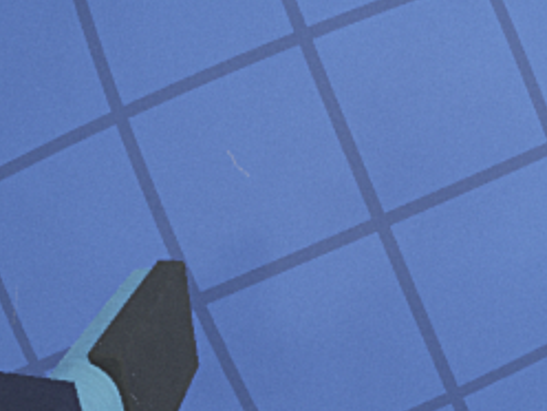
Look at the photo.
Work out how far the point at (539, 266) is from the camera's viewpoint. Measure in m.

0.186 m.

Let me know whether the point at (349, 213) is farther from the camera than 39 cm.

Nope.

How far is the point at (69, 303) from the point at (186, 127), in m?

0.066 m.

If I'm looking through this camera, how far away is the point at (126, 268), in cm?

19.2 cm.

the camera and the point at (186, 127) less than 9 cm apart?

Nope.

